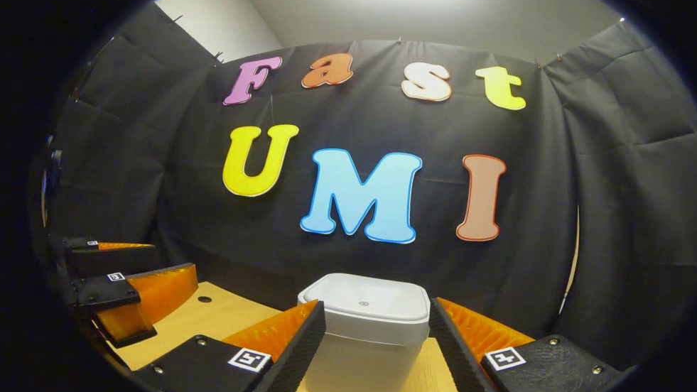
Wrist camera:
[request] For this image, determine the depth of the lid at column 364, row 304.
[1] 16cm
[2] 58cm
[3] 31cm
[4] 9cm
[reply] 3
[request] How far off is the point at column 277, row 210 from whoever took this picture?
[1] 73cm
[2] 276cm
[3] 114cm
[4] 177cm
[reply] 1
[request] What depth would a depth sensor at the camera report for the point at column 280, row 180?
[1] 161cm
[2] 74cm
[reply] 2
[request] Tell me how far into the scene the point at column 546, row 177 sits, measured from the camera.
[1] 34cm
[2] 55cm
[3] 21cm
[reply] 2
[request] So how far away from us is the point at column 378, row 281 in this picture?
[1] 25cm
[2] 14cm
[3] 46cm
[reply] 3
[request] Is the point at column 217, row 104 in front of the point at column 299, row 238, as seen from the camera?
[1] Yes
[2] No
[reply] 2
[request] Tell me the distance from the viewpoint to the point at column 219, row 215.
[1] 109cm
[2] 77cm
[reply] 2
